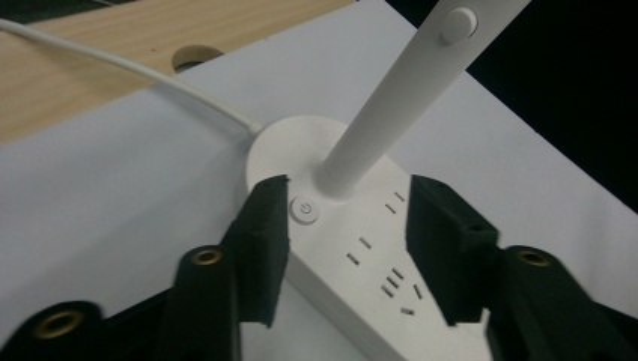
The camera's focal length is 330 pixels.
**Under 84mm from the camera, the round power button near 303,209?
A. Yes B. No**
B. No

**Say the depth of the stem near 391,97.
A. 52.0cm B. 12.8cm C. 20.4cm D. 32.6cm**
B. 12.8cm

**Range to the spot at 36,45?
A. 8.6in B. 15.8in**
A. 8.6in

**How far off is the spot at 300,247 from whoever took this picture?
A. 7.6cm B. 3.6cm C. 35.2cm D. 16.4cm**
D. 16.4cm

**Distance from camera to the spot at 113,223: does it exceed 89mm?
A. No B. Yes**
B. Yes

